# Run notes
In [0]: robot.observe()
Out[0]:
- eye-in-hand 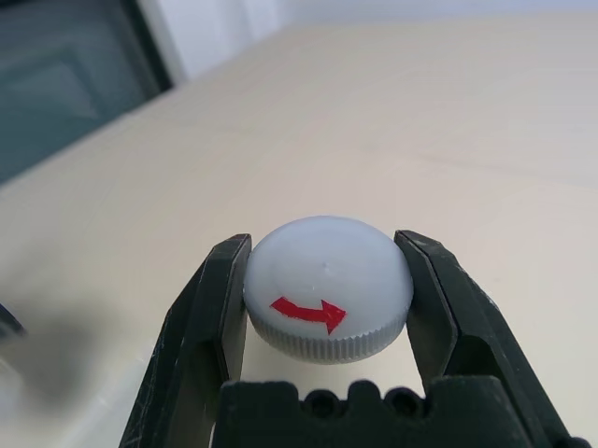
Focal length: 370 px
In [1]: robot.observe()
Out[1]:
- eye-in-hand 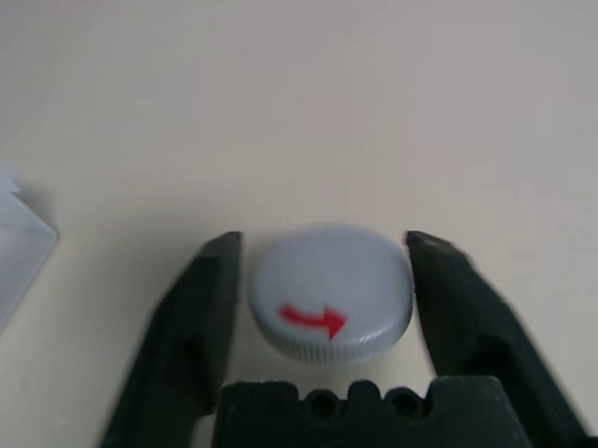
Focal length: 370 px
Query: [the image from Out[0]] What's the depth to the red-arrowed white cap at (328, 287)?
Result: Estimated at 9.7 cm.
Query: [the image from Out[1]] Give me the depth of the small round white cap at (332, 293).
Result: That's 9.8 cm.
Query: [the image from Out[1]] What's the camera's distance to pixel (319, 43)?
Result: It's about 26.7 cm away.
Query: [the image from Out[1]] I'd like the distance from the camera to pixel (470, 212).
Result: Maybe 18.2 cm.
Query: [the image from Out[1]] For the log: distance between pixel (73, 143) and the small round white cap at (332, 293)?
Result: They're about 21.2 cm apart.
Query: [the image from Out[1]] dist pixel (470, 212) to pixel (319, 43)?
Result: Just about 16.7 cm.
